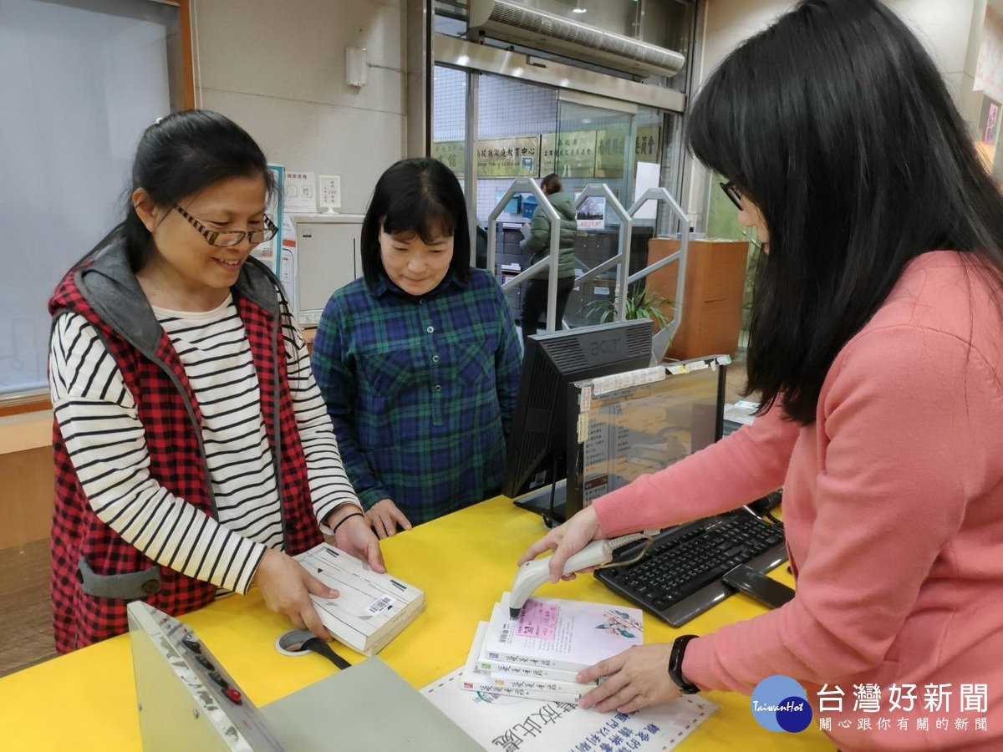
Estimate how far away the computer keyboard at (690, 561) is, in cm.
121.2
